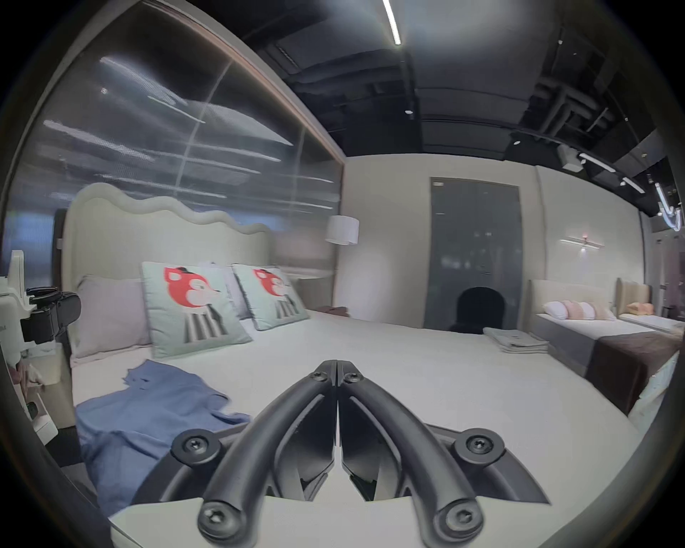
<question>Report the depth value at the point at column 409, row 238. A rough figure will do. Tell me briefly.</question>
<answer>Looks like 2.7 m.</answer>
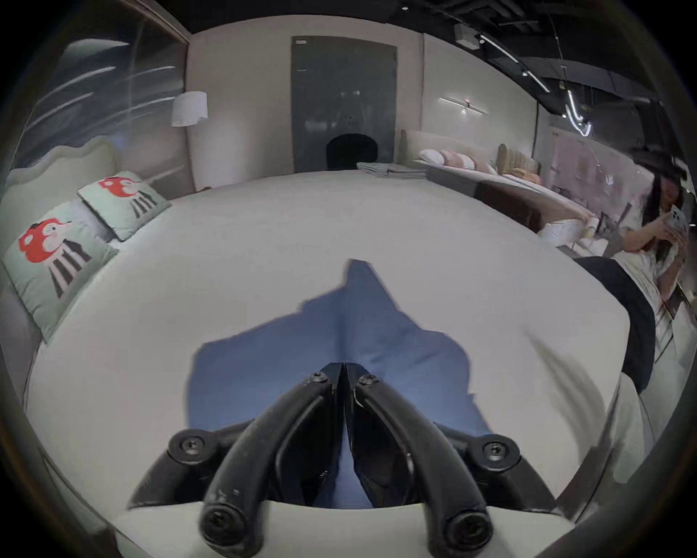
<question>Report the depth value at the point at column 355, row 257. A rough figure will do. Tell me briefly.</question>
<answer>Looks like 0.3 m.</answer>
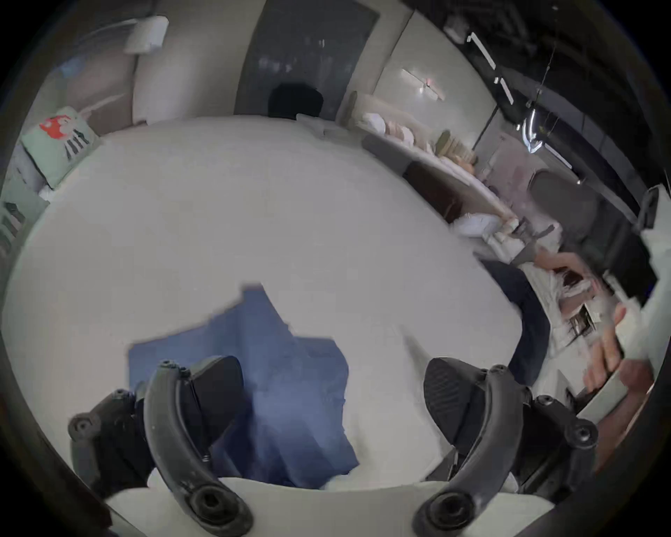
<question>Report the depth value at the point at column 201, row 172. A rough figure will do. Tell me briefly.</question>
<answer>Looks like 0.4 m.</answer>
